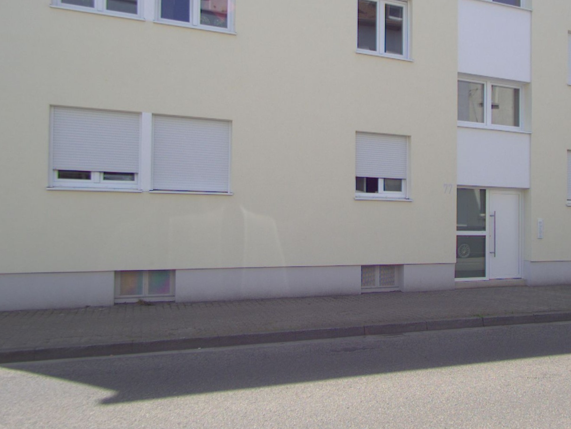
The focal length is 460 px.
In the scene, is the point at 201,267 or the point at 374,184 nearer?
the point at 201,267

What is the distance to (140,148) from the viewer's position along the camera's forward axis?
7.82 meters

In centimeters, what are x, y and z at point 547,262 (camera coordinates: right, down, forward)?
(615, 108, 1048)

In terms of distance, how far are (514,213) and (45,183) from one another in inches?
377

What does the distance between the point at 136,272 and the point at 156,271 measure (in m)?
0.33

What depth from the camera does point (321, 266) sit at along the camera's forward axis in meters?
8.81

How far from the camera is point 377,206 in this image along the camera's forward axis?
9.12 meters

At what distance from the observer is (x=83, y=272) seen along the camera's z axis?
7.62 metres

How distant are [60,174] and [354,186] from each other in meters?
5.10

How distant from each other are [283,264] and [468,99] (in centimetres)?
739

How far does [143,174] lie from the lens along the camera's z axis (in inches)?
309

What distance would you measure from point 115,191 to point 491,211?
25.8ft

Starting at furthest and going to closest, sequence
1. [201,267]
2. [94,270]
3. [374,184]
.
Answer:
[374,184] → [201,267] → [94,270]

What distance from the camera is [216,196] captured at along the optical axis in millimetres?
8216

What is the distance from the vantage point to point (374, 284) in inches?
350

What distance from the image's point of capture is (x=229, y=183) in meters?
8.28

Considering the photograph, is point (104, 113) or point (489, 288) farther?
point (489, 288)

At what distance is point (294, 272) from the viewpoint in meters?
8.65

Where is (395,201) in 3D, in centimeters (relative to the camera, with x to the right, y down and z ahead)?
(223, -26, 923)

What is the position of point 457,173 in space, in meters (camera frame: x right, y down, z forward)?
(3.75, -0.86, 9.83)

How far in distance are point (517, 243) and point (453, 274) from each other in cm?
198

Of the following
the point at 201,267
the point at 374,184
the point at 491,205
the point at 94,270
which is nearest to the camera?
the point at 94,270

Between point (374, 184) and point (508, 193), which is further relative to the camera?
point (508, 193)
